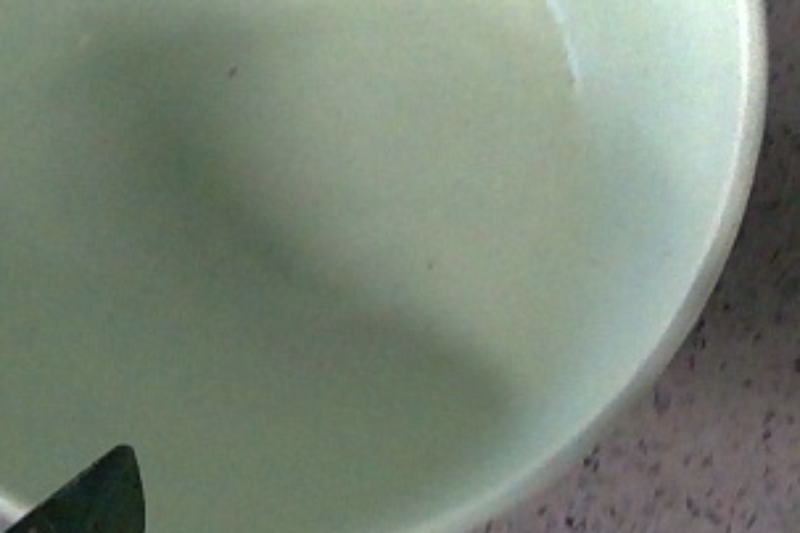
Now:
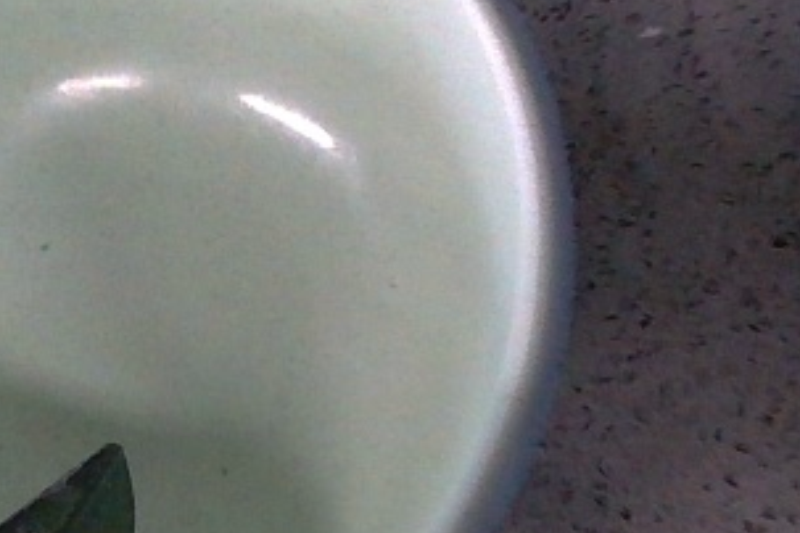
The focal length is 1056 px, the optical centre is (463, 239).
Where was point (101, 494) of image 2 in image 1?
on the gripper
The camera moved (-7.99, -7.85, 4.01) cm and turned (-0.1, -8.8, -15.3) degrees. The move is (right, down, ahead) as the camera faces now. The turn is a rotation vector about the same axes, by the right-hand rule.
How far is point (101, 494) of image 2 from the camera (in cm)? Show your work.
Match in image 1: it moves with the camera, so can't triangulate
Depth ≈ 9.3 cm
